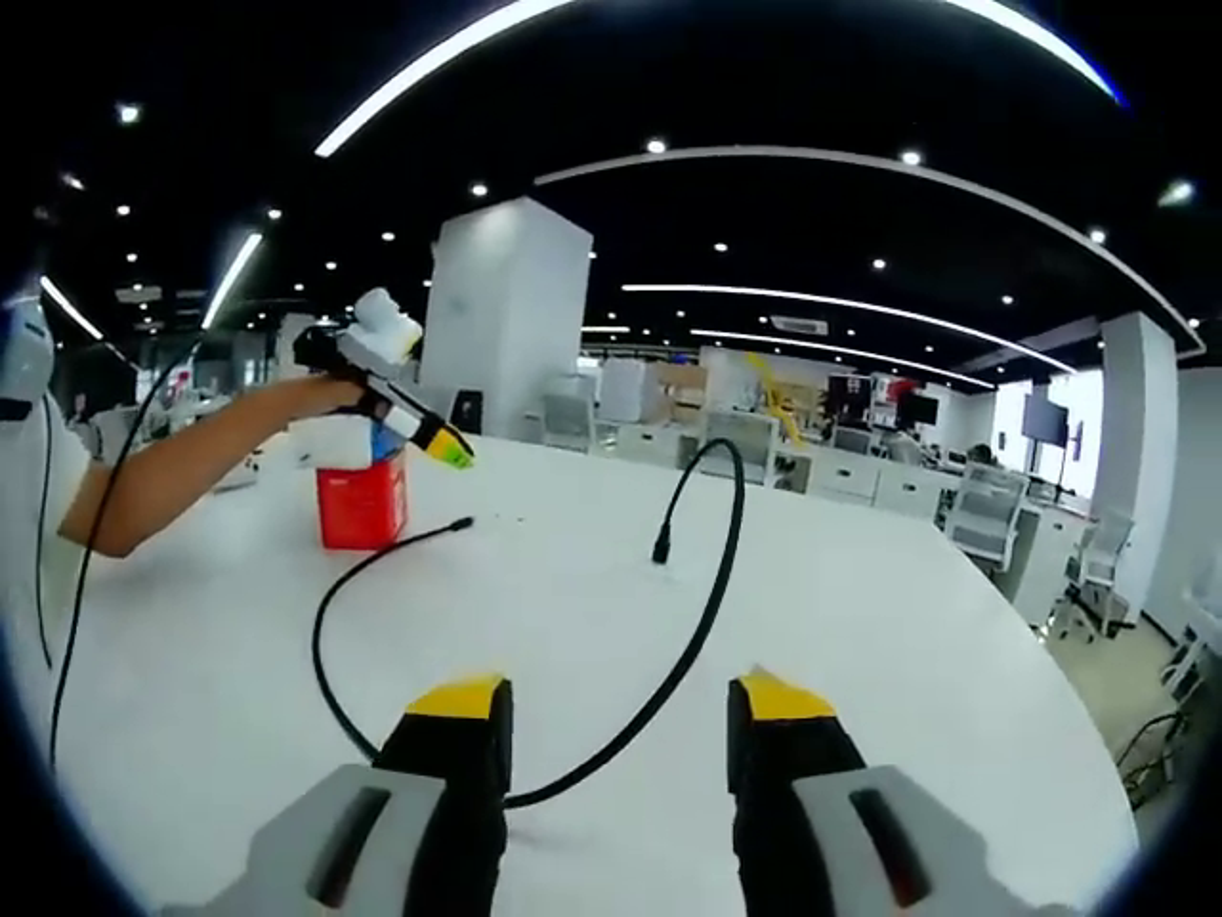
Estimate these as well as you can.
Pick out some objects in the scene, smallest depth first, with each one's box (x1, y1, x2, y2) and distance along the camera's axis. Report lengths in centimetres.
red box: [315, 453, 407, 550]; 35.2 cm
white office chair: [701, 411, 779, 485]; 209.3 cm
white office chair: [542, 392, 596, 453]; 261.0 cm
white office chair: [831, 424, 873, 455]; 348.6 cm
computer monitor: [827, 374, 873, 422]; 404.8 cm
computer monitor: [897, 392, 939, 430]; 409.9 cm

